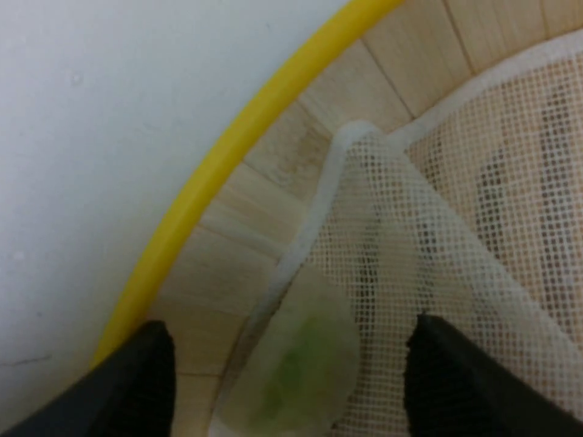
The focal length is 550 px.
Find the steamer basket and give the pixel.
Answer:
(247, 201)

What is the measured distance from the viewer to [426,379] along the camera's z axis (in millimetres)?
107

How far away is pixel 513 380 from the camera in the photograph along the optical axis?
0.296 ft

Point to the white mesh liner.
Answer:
(405, 230)

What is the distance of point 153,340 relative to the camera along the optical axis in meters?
0.10

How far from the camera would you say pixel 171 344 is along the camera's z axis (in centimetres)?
11.3

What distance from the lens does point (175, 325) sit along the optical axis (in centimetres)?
12.4

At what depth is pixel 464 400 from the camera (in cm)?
9.0

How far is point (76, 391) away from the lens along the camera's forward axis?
0.279ft

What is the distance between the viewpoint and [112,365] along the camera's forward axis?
9.3cm
